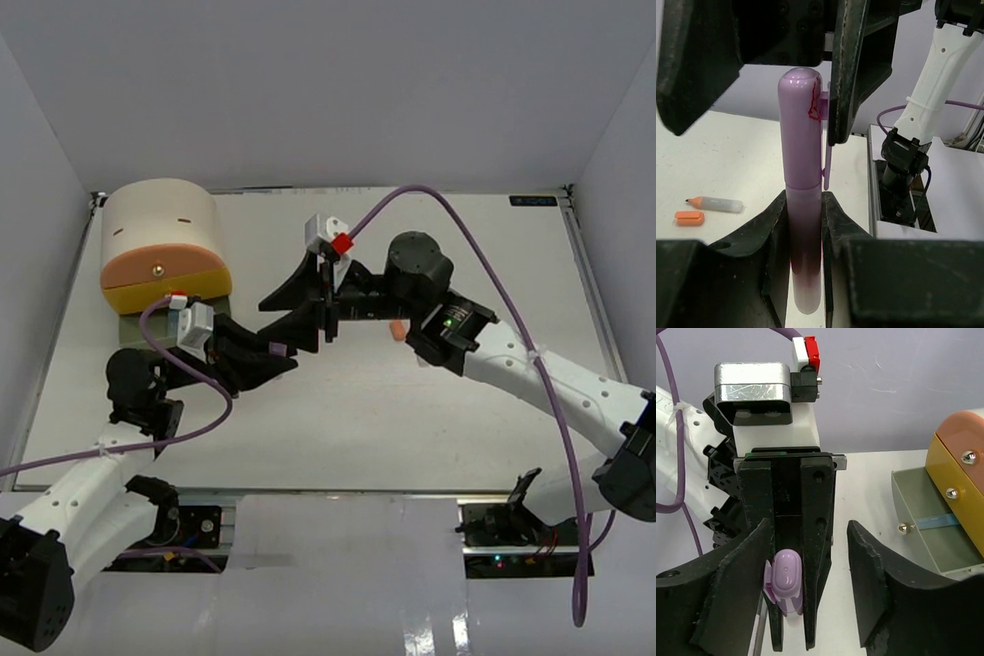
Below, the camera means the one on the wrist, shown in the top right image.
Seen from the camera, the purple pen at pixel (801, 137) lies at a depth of 9 cm.
